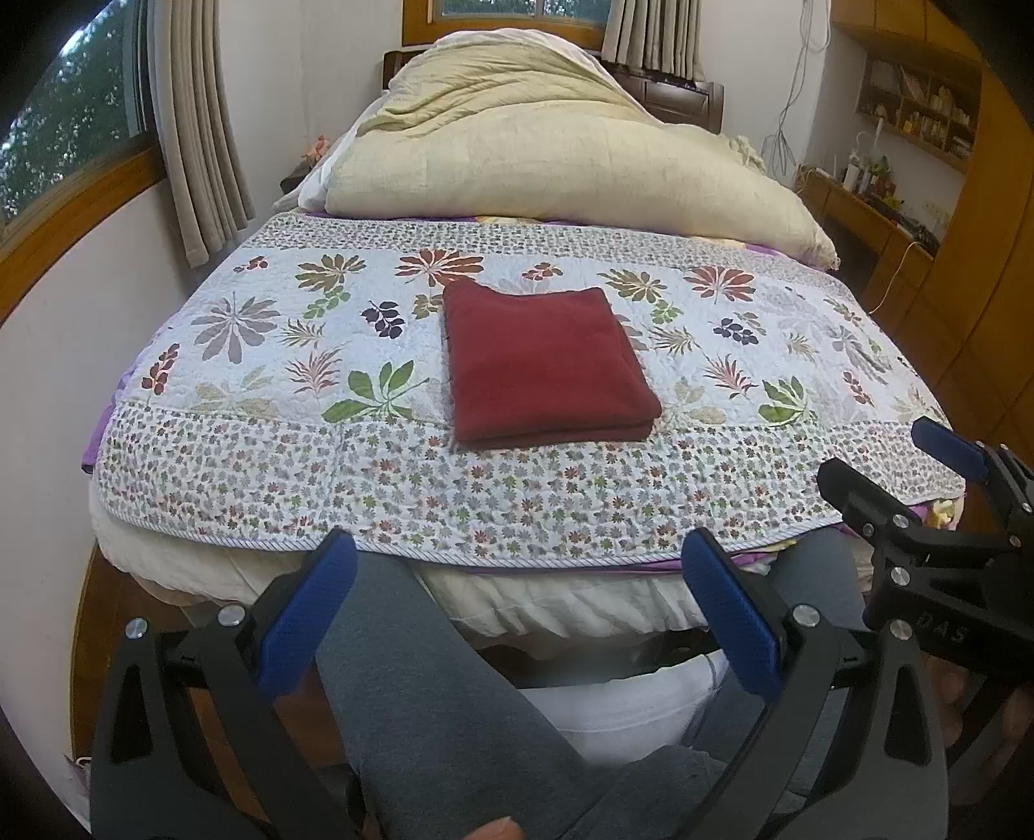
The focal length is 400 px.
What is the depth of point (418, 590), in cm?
34.0
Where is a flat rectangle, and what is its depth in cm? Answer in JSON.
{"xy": [547, 361], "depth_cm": 46.4}
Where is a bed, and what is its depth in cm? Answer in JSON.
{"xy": [550, 149], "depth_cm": 78.0}
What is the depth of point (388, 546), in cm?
35.4
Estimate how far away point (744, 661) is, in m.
0.070
